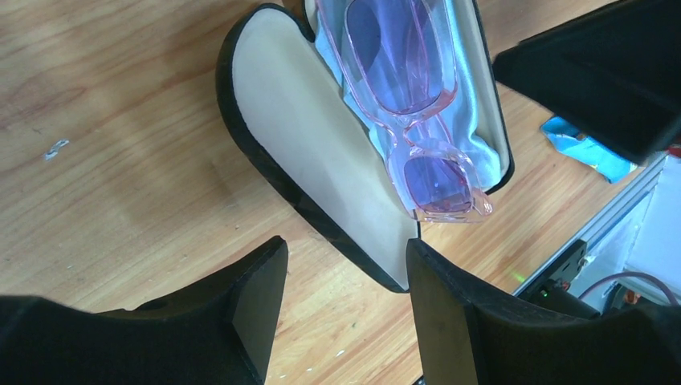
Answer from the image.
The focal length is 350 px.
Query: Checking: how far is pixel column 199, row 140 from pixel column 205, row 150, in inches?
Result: 0.2in.
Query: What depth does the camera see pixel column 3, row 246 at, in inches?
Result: 4.7in.
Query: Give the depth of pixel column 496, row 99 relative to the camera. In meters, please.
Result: 0.160m.
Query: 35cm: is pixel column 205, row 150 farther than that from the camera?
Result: No.
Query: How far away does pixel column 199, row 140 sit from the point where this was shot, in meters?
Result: 0.139m.
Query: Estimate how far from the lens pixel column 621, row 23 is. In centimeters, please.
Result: 13.3cm.
